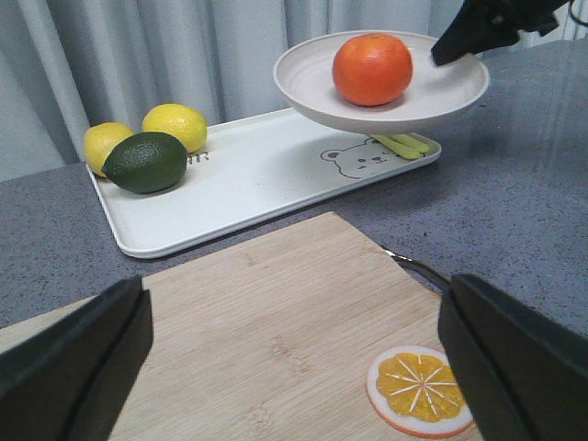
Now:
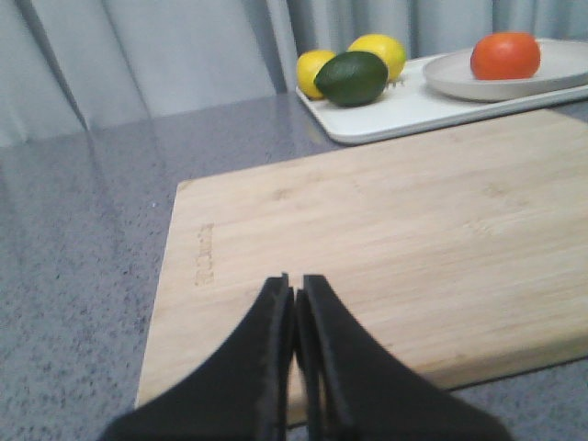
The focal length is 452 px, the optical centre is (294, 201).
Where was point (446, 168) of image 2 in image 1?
[238, 312]
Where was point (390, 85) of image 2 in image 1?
[194, 159]
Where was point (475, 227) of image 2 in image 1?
[259, 418]
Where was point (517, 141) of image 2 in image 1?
[305, 262]
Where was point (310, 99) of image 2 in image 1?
[102, 180]
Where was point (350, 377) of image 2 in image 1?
on the gripper
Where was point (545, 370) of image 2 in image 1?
out of view
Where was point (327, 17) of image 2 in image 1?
[118, 79]
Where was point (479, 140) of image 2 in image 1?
[271, 261]
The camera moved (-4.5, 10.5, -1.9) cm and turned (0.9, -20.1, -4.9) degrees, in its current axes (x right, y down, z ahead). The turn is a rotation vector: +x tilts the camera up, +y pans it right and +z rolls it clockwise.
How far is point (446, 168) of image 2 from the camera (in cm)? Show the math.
In image 1: (238, 312)
Lens distortion: small
Corrected for the turn = (238, 312) rotated by (-0.9, 20.1, 4.9) degrees = (389, 323)
Disparity in y = 323 - 168 = 155 px
Pixels from centre = 323 - 201 = 122 px
Depth = (focal length * move down - pixels from centre * move ahead) / disparity = (452 * 10.5 - 122 * (-1.9)) / 155 = (4746 - (-231.8)) / 155 = 4977.8 / 155 = 32.1 cm
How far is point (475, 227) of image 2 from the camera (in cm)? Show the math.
In image 1: (259, 418)
Lens distortion: small
Corrected for the turn = (259, 418) rotated by (-0.9, 20.1, 4.9) degrees = (401, 436)
Disparity in y = 436 - 227 = 209 px
Pixels from centre = 436 - 201 = 235 px
Depth = (focal length * move down - pixels from centre * move ahead) / disparity = (452 * 10.5 - 235 * (-1.9)) / 209 = (4746 - (-446.5)) / 209 = 5192.5 / 209 = 24.8 cm
